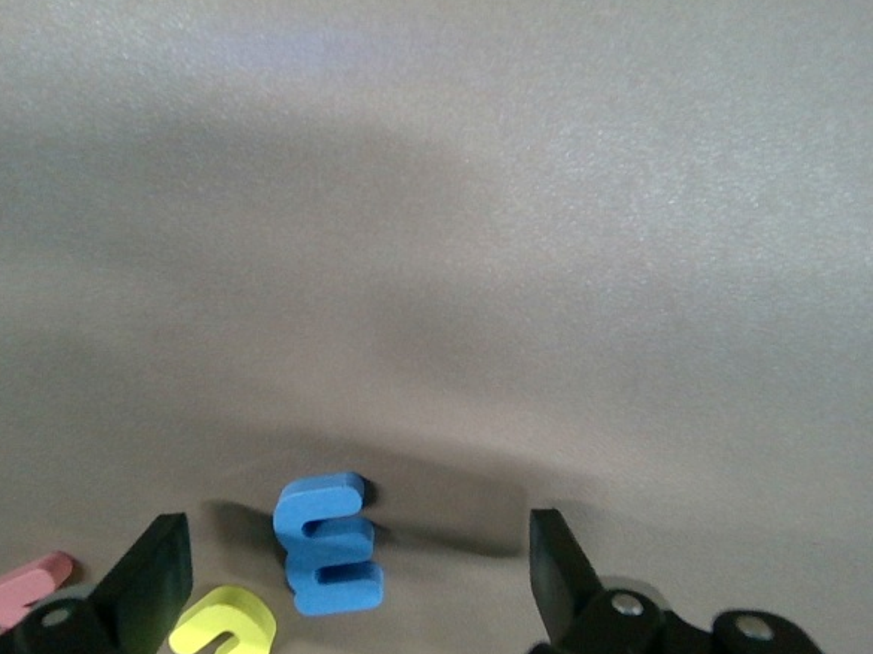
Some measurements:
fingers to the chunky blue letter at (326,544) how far The gap is 19 millimetres.
